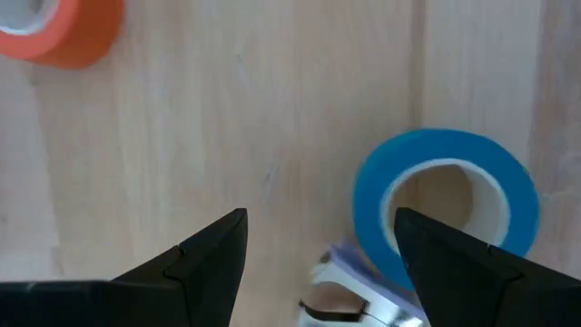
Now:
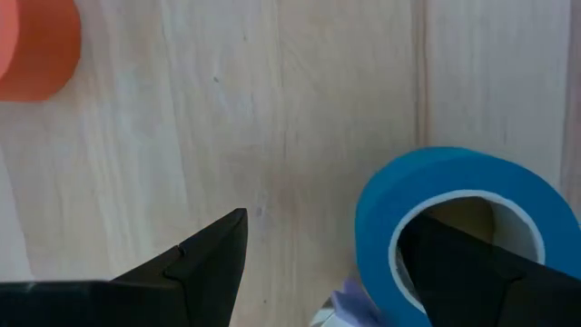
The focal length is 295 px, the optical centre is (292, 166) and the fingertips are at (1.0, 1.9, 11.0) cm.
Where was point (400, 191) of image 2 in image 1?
[393, 157]
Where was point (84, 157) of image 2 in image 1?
[115, 122]
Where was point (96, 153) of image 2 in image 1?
[126, 118]
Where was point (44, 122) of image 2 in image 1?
[82, 87]
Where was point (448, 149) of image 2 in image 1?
[436, 130]
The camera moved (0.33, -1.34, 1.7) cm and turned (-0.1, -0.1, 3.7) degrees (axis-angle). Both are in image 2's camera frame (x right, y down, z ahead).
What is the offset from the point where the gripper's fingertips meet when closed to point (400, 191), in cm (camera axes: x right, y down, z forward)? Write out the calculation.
Same point in image 1: (393, 157)
Lens distortion: small
Corrected for the turn = (393, 157) rotated by (0.1, 0.1, -3.7) degrees = (393, 150)
Shift in y = 150 − 191 = -41 px
Pixels from centre = 150 − 166 = -16 px
Depth = (focal length × move down − pixels from centre × move ahead) ÷ shift = (295 × (-1.34) − (-16) × 1.7) ÷ (-41) = (-395.3 − (-27.2)) ÷ (-41) = -368.1 ÷ (-41) = 9.0 cm
Right of the camera = (x − centre x) × depth ÷ focal length = (400 − 292) × 9.0 ÷ 295 = 3.3 cm
Down from the camera = (y − centre y) × depth ÷ focal length = (191 − 166) × 9.0 ÷ 295 = 0.8 cm
From the fingertips = (right, down, depth) − fingertips = (3.3, 0.8, 9.0) − (1.0, 1.9, 11.0) = (2.3, -1.1, -2.0) cm
If I closed now, would that point be between the fingertips? maybe
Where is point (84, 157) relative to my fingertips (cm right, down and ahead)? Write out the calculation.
Same point in image 1: (115, 122)
Lens distortion: small
Corrected for the turn = (115, 122) rotated by (0.1, 0.1, -3.7) degrees = (113, 133)
Shift in x = 113 − 84 = 29 px
Pixels from centre = 113 − 292 = -179 px
Depth = (focal length × move right − pixels from centre × move ahead) ÷ shift = (295 × 0.33 − (-179) × 1.7) ÷ 29 = (97.35 − (-304.3)) ÷ 29 = 401.65 ÷ 29 = 13.8 cm
Right of the camera = (x − centre x) × depth ÷ focal length = (84 − 292) × 13.8 ÷ 295 = -9.7 cm
Down from the camera = (y − centre y) × depth ÷ focal length = (157 − 166) × 13.8 ÷ 295 = -0.4 cm
From the fingertips = (right, down, depth) − fingertips = (-9.7, -0.4, 13.8) − (1.0, 1.9, 11.0) = (-10.7, -2.3, 2.8) cm
If I closed now, would that point be between the fingertips? no
